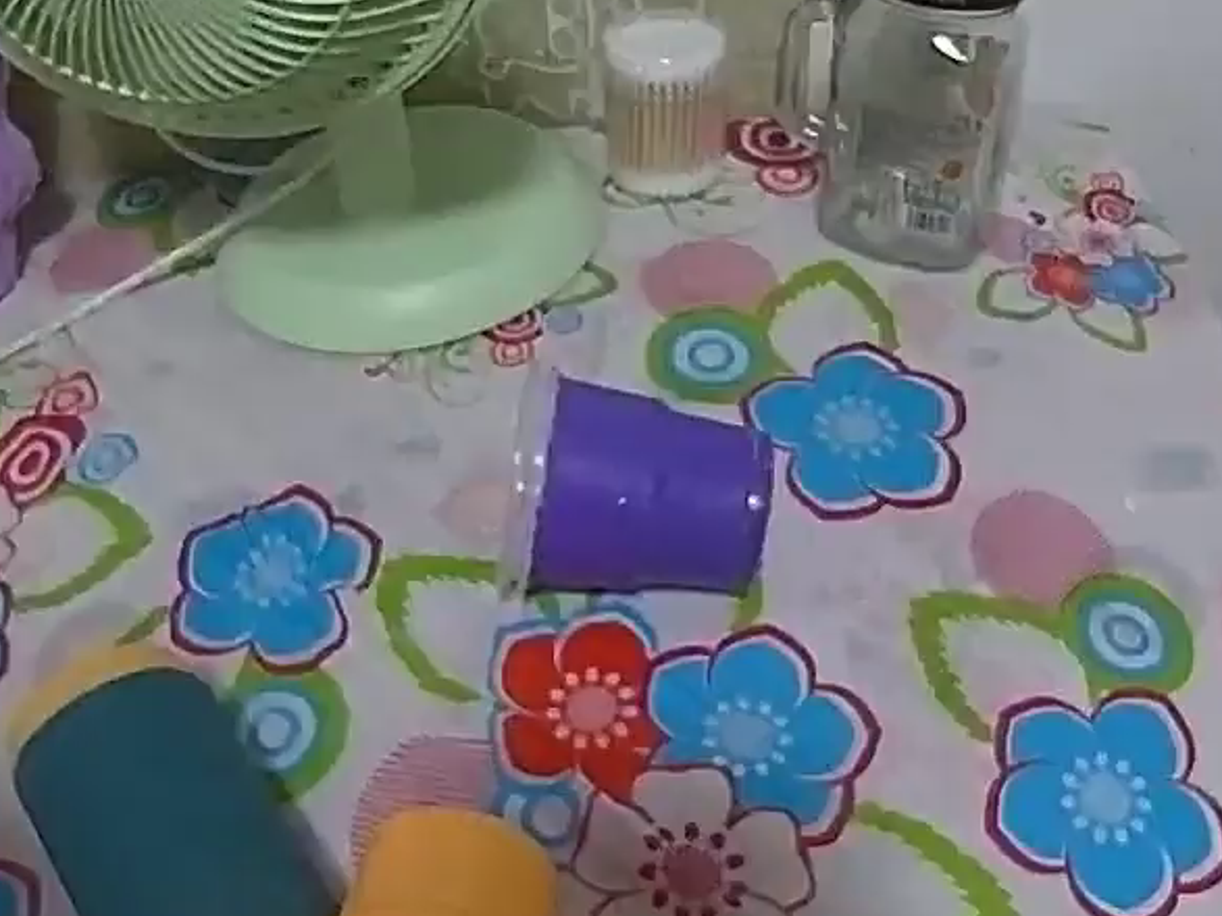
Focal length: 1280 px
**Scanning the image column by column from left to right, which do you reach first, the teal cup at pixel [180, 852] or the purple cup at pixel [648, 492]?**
the teal cup

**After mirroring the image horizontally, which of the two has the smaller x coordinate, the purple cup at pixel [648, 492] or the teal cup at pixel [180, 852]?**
the purple cup

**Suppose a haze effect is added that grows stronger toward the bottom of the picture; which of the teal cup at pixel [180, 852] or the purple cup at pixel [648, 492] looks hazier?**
the teal cup

